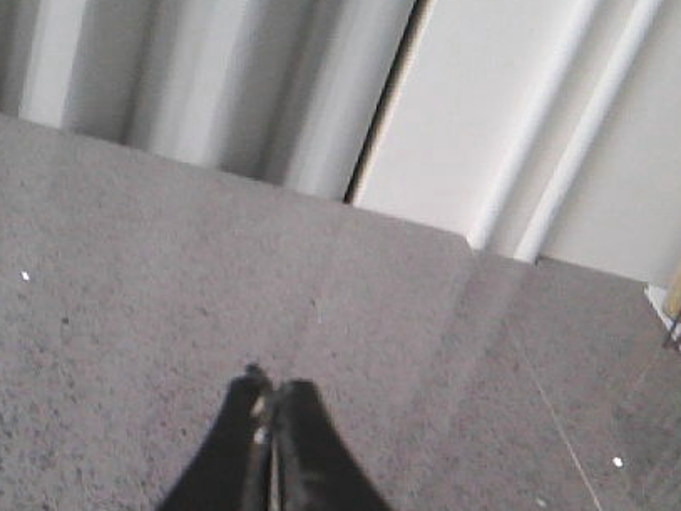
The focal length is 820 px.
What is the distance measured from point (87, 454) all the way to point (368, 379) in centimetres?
19.4

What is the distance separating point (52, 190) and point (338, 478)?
0.567 m

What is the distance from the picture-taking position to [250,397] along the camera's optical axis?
106mm

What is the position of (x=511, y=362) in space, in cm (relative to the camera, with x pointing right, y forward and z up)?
(12.2, 60.5, -7.6)

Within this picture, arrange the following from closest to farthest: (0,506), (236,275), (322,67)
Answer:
(0,506)
(236,275)
(322,67)

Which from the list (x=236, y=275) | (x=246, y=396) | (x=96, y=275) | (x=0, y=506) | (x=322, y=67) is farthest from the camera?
(x=322, y=67)

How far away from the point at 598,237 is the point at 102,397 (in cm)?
53.6

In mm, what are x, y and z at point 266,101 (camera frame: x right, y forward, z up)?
(-69, 755, 144)

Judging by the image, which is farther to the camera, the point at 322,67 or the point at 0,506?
the point at 322,67

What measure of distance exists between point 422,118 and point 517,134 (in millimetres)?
85

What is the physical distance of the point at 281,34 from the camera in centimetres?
72.2

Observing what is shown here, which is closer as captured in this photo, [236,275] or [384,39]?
[236,275]

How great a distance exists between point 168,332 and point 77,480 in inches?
5.35

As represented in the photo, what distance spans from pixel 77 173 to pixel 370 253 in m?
0.250

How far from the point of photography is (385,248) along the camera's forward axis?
70.8 cm

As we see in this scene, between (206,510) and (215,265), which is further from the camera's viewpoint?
(215,265)

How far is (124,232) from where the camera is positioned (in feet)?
1.920

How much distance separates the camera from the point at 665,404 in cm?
62.8

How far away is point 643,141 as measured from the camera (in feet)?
2.486

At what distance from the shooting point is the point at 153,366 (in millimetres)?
462

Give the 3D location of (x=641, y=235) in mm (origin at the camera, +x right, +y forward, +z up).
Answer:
(286, 809, 20)

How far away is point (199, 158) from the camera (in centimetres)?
74.9

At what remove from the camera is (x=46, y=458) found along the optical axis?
0.377 metres
